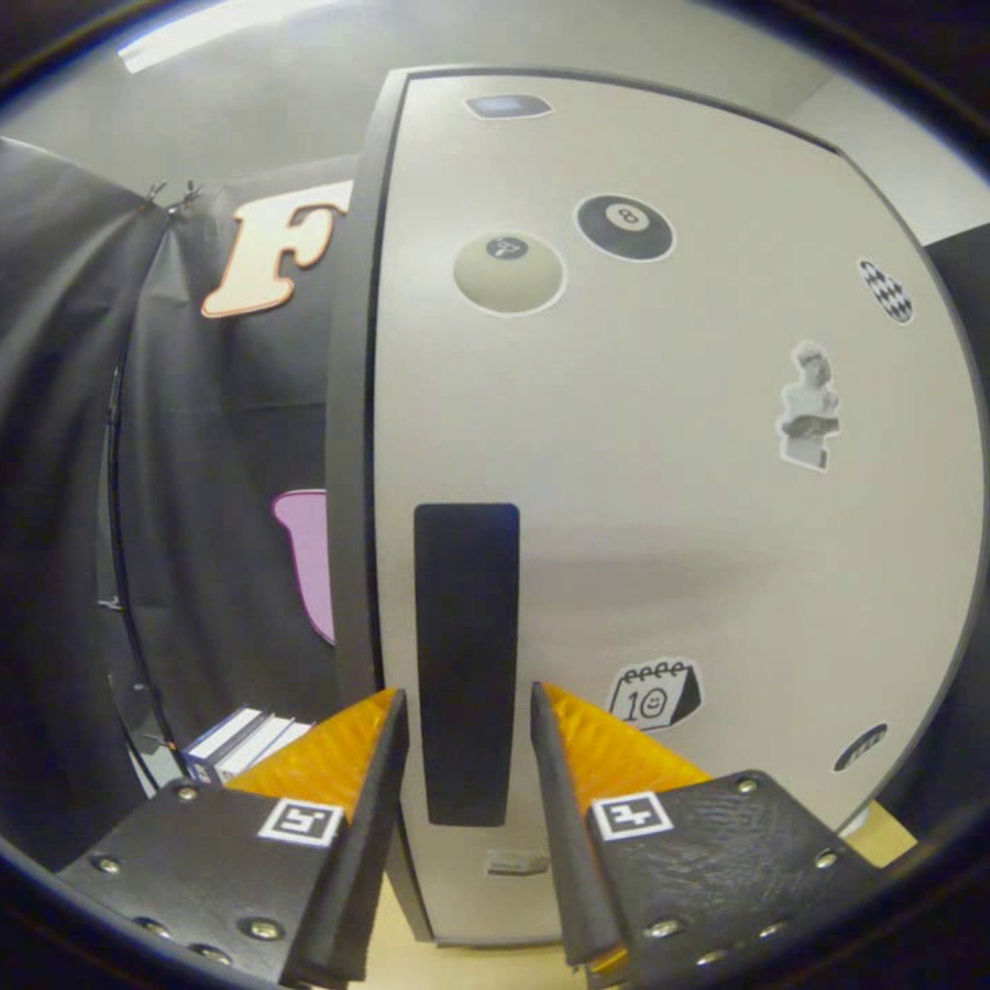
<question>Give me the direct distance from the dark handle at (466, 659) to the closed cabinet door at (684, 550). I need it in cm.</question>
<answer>Just about 8.9 cm.</answer>
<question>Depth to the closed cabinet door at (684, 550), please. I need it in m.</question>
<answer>0.150 m, roughly.</answer>
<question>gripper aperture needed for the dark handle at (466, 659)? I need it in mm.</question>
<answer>34 mm wide.</answer>
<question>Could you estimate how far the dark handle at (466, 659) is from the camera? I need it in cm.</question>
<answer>About 14.7 cm.</answer>
